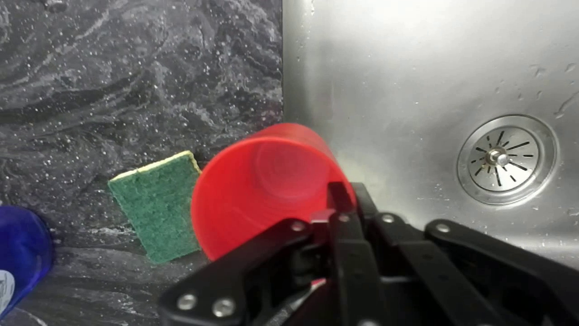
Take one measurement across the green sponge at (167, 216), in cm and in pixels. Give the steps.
Actual size ≈ 8.2 cm
Endpoints: (149, 164), (182, 256)
Size in the image = √((182 - 149)² + (256 - 164)²) = 98 px
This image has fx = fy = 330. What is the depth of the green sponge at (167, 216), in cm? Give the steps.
Distance from the camera = focal length × actual size / size in the image = 330 × 8.2 / 98 = 27.6 cm
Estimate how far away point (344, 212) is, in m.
0.13
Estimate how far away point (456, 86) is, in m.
0.37
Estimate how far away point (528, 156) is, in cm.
39.5
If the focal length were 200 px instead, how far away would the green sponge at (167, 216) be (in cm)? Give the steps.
Distance from the camera = focal length × actual size / size in the image = 200 × 8.2 / 98 = 16.7 cm
